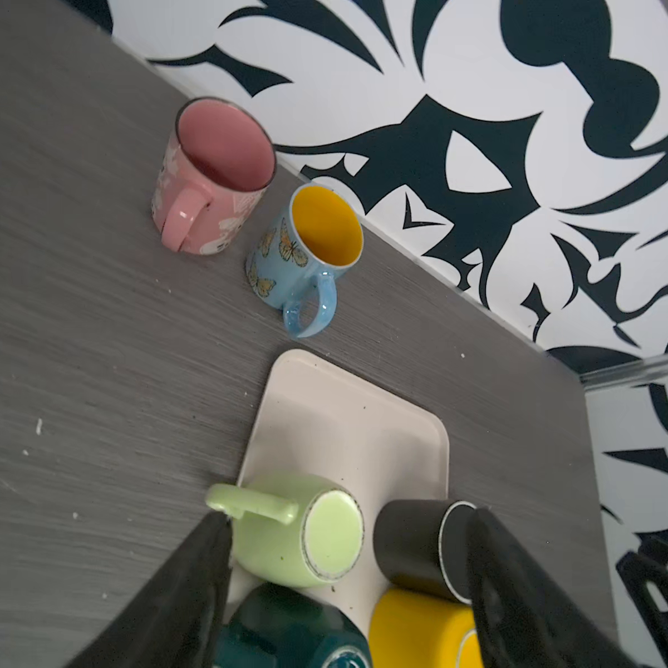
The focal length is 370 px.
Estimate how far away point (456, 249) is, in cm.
62.7
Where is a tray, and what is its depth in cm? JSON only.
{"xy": [333, 427], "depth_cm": 42.4}
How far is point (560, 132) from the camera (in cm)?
45.4
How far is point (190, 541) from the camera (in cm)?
7.9
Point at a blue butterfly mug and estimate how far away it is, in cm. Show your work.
Position in the image: (295, 270)
Endpoints: (274, 307), (350, 206)
Span in the image = sqrt((350 - 274)^2 + (307 - 206)^2) = 126 px
Real span ≈ 12.8 cm
Distance from the camera = focal length * real span / span in the image = 370 * 12.8 / 126 = 37.6 cm
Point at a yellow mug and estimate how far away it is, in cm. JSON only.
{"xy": [422, 632], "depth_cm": 32.8}
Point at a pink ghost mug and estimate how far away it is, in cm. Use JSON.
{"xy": [229, 145], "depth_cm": 35.4}
